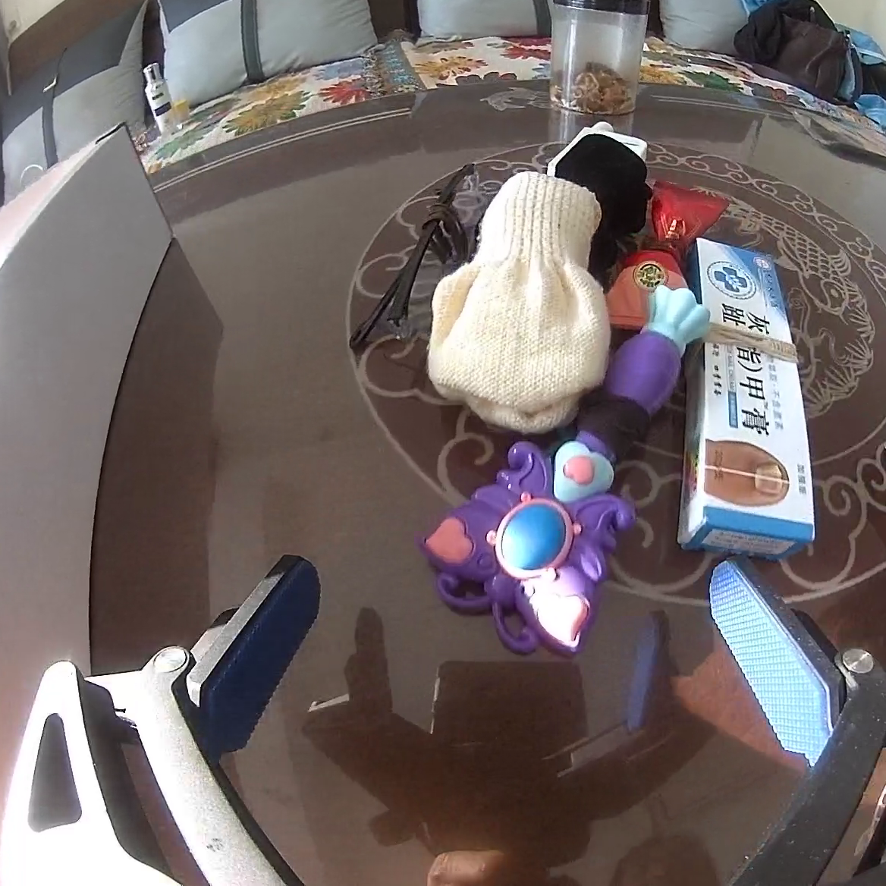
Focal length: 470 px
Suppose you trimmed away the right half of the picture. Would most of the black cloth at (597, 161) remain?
No.
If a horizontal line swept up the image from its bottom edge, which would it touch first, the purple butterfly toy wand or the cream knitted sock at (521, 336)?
The purple butterfly toy wand.
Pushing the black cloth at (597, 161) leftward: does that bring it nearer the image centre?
Yes.
